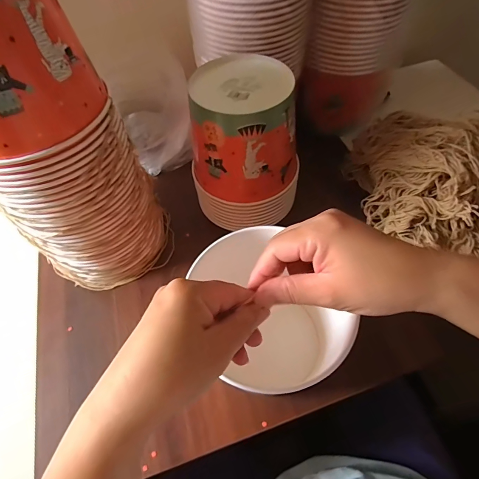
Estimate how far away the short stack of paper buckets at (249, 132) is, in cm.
46.5
